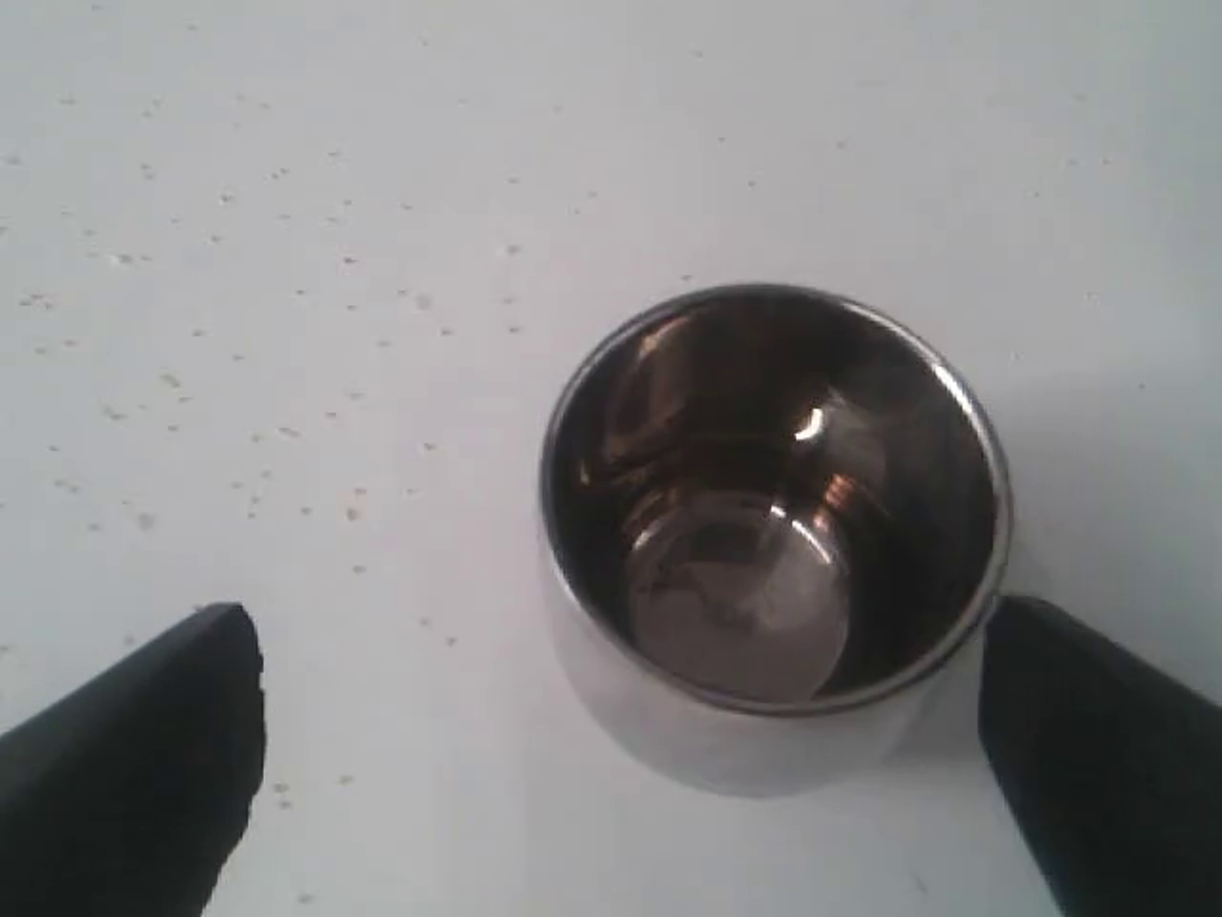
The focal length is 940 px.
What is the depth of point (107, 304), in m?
0.258
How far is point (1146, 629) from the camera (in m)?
0.207
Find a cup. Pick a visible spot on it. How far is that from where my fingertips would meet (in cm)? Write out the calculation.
Where the fingertips would meet: at (620, 667), depth ≈ 12.0 cm
Cup: at (774, 486), depth ≈ 20.8 cm
Forward = object depth − fingertip depth = 20.8 − 12.0 = 8.8 cm
Right of the fingertips ≈ 3.5 cm
Down from the fingertips ≈ -1.6 cm
Total distance = √(forward² + right² + down²) = √(8.8² + 3.5² + (-1.6)²) = 9.6 cm
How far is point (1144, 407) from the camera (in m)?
0.227
